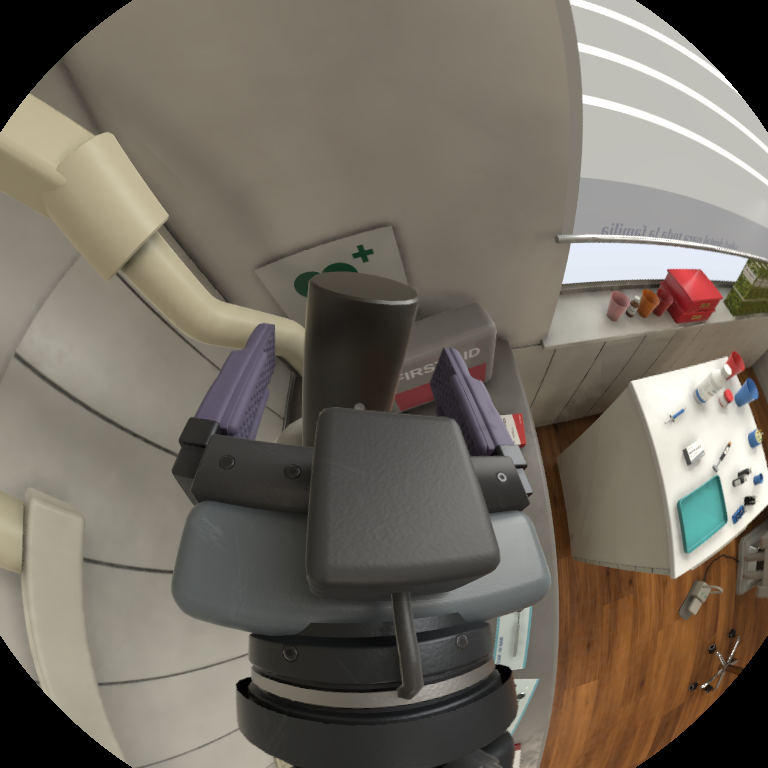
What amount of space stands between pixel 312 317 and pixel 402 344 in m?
0.054

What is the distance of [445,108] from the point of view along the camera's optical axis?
245 millimetres

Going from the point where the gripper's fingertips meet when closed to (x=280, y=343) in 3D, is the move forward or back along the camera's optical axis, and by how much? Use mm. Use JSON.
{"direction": "forward", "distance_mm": 72}

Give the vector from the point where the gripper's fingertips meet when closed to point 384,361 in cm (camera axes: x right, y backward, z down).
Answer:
(1.5, 0.0, 0.4)

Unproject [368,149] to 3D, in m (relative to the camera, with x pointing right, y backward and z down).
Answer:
(-0.023, -0.307, -0.348)

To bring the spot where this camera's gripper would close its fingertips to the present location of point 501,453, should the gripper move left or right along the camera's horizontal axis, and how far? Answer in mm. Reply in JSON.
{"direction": "right", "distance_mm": 60}

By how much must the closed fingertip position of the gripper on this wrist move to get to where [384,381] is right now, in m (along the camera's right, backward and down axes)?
(0.015, -0.010, 0.015)

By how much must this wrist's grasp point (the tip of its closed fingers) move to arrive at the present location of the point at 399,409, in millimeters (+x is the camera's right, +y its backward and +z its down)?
(50, -469, 74)

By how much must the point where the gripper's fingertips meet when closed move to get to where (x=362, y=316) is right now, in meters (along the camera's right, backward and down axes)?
(0.004, 0.020, -0.018)

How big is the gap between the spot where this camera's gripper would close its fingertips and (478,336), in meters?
0.376

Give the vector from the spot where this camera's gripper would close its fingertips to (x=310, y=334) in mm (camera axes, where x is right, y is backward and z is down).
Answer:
(-28, 1, -12)

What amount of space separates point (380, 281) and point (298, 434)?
0.154 metres

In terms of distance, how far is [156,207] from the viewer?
10.1 centimetres

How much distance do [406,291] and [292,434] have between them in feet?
0.539

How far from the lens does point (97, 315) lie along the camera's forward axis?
0.232 meters

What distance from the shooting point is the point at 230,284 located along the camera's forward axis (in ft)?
1.677

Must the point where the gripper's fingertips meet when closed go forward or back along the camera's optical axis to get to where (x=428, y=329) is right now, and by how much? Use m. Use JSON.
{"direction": "forward", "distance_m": 0.344}

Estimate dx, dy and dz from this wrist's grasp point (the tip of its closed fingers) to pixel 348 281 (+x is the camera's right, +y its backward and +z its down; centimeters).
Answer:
(-0.6, -0.1, -4.5)

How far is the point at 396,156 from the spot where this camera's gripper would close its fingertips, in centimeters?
36.6

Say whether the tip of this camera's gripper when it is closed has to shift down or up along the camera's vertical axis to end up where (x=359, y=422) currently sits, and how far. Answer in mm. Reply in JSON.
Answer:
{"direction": "down", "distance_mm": 24}
